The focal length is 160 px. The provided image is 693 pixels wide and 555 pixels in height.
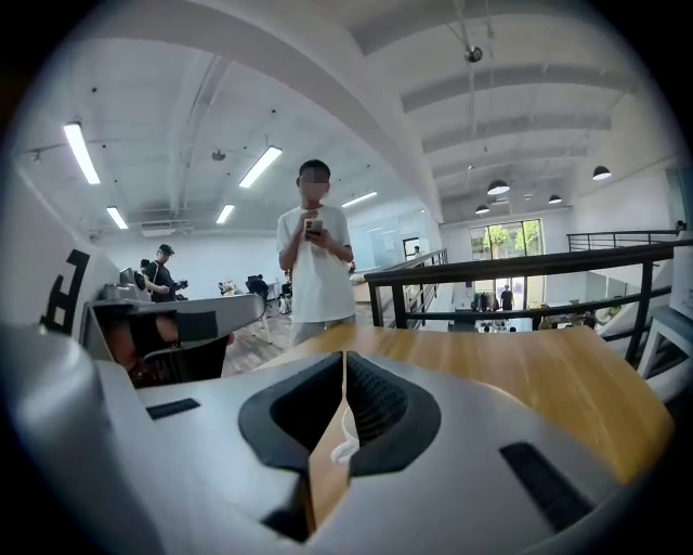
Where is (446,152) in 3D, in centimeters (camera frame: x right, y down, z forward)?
(257.4, -314.4, 323.4)

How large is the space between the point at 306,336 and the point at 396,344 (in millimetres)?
529

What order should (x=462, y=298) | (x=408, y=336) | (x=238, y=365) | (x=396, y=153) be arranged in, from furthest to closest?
(x=462, y=298) > (x=238, y=365) > (x=396, y=153) > (x=408, y=336)

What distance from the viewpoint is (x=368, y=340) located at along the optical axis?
2.211 feet

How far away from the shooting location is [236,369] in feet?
6.067

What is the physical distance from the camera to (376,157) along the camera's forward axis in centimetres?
378.0

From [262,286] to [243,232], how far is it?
2191 millimetres

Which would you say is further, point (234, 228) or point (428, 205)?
point (234, 228)

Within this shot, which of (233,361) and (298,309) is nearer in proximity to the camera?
(298,309)

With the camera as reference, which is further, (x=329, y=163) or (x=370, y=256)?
(x=370, y=256)

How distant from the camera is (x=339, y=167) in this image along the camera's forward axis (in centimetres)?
406.4

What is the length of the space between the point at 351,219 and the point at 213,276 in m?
5.245

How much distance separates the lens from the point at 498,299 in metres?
5.024

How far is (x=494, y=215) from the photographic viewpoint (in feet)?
14.833

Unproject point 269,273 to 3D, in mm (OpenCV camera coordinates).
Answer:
(-2993, -33, 5974)

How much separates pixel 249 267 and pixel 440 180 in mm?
7252

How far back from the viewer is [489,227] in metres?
4.682

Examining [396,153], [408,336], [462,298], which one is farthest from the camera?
[462,298]

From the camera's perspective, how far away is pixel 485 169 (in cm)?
360.3

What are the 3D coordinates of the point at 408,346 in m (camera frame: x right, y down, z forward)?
(0.235, 0.271, 0.567)

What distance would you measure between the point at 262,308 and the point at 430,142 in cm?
489.9

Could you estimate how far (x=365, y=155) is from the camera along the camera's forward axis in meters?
3.658

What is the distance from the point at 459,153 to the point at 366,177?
2.840m
